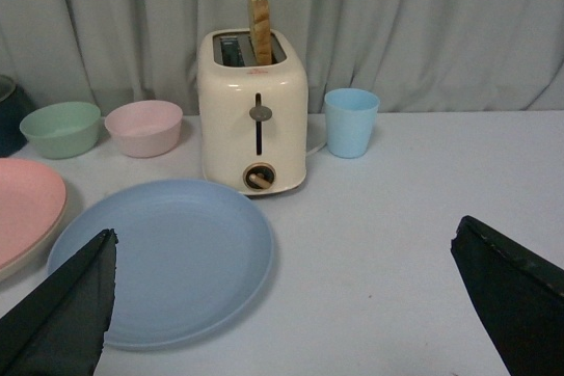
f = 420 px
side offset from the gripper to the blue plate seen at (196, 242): Left: 5.1 cm.
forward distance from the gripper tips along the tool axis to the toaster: 33.5 cm.
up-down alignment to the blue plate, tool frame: Down: 25.8 cm.
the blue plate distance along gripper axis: 26.2 cm.
